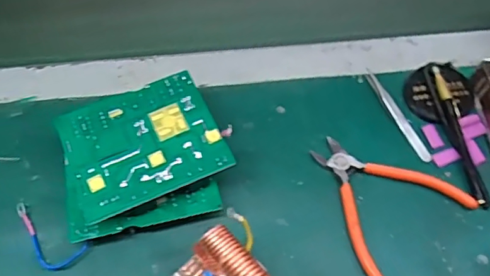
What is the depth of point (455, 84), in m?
0.497
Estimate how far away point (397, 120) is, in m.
0.490
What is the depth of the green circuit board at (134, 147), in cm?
43.5
